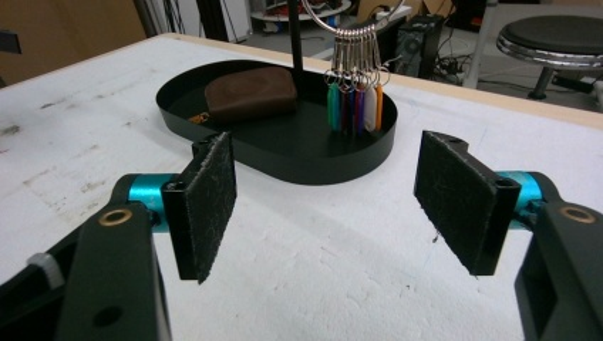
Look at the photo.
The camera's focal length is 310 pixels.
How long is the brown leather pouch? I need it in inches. 4.0 inches.
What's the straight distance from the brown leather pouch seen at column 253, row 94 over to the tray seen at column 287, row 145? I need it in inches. 3.2 inches.
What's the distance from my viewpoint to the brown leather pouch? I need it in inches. 13.9 inches.
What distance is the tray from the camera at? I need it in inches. 12.5 inches.
